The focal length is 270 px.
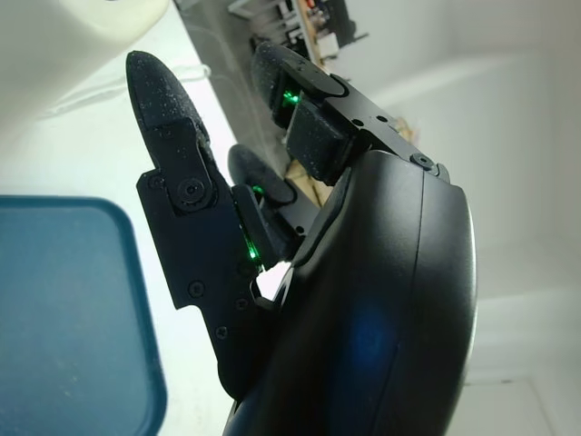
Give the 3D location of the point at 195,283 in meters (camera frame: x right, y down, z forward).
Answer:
(-0.022, 0.018, 0.071)

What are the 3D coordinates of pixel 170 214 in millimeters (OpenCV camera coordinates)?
(-30, 0, 73)

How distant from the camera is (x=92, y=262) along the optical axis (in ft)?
0.801

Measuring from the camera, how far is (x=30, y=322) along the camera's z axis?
0.196 meters

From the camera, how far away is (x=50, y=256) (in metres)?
0.216

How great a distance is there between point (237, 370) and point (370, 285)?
0.129 ft

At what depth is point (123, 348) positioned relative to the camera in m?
0.253

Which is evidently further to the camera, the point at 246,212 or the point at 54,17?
the point at 54,17

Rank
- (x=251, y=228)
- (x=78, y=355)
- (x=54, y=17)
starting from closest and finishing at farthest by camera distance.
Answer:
1. (x=251, y=228)
2. (x=54, y=17)
3. (x=78, y=355)

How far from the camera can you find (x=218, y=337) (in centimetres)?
6.8

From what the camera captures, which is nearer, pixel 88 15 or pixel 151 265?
pixel 88 15

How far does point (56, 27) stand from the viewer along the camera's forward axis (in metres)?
0.115

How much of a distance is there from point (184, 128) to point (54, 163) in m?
0.230

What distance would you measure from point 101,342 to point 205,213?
24.2cm

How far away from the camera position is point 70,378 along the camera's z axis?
0.211 meters

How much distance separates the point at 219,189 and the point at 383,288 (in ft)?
0.157

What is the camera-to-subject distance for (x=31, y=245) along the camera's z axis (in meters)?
0.206

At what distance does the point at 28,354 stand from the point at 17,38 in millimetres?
204

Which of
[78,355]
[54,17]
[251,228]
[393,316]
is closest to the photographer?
[393,316]

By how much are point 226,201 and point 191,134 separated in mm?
21

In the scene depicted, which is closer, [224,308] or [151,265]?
[224,308]

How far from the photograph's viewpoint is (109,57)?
0.137 meters

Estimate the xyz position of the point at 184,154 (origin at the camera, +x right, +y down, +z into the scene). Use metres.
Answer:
(-0.027, -0.016, 0.075)
